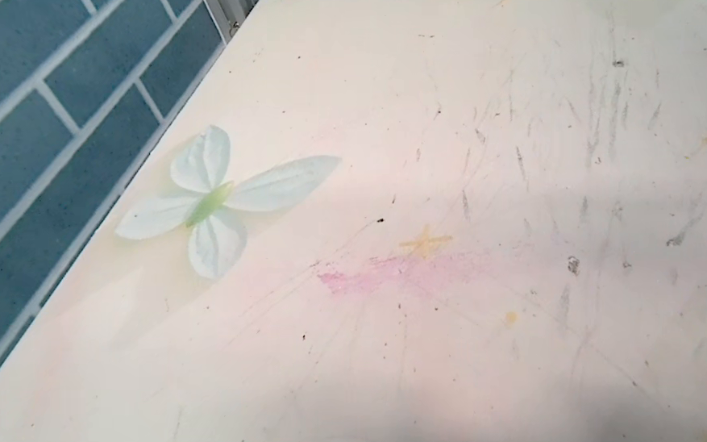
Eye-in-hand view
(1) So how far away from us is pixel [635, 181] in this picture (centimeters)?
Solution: Around 21.8 centimeters.
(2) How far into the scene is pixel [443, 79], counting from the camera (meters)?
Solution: Around 0.311 meters.
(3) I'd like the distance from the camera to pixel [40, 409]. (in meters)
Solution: Around 0.252 meters.
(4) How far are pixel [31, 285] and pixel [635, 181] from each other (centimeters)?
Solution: Around 33.4 centimeters.
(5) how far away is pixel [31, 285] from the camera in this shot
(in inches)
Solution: Around 14.0 inches.
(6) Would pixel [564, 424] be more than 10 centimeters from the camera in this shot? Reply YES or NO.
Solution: YES.
